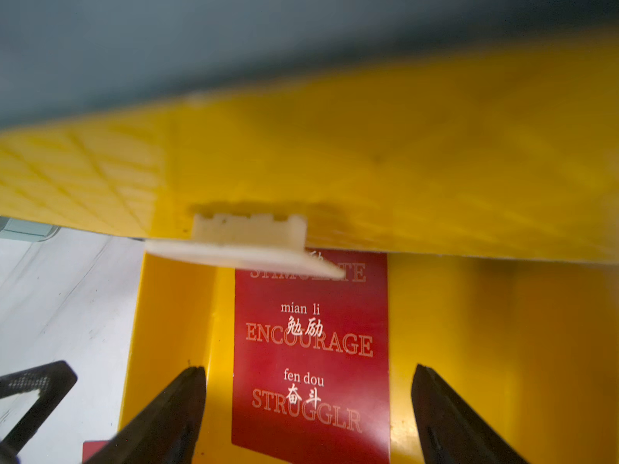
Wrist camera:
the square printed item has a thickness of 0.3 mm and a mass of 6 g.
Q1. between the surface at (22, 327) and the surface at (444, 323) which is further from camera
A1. the surface at (22, 327)

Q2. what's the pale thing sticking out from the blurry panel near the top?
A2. a white handle

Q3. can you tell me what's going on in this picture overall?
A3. a gripper with dark fingers is reaching toward a yellow drawer that has a flat red card with english and chinese words lying inside. a blurry yellow panel with a white handle sits across the upper part of the view, and there's a pale surface off to the left.

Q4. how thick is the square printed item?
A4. 0.3 mm

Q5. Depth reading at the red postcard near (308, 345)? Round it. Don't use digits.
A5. fifteen centimetres

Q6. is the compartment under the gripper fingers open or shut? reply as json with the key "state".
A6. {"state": "open"}

